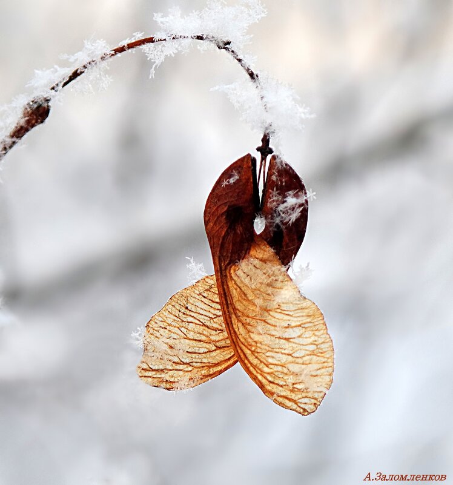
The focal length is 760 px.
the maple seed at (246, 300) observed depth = 0.08 meters.
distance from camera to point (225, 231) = 0.08 meters.
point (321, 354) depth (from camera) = 0.08 meters.
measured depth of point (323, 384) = 0.08 meters.
